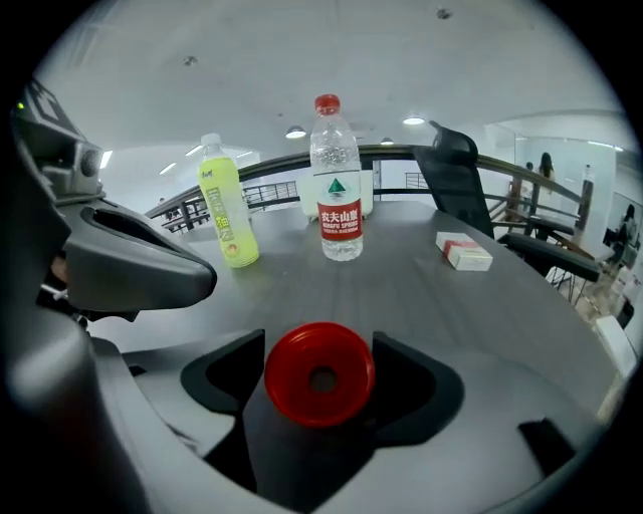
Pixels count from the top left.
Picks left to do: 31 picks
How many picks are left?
There are 31 picks left to do.

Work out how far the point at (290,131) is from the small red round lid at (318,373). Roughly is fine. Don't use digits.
four thousand five hundred twenty-one millimetres

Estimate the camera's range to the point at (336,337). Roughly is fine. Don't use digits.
ninety-five millimetres

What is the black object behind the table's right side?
An office chair

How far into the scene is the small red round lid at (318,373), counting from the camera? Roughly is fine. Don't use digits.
ninety-five millimetres

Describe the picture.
A wide-angle view from a gripper shows a red round object between its dark jaws, with two bottles and a small box on a grey table and an office chair behind it.

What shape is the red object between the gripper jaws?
It is round, with a dark circular spot in the middle.

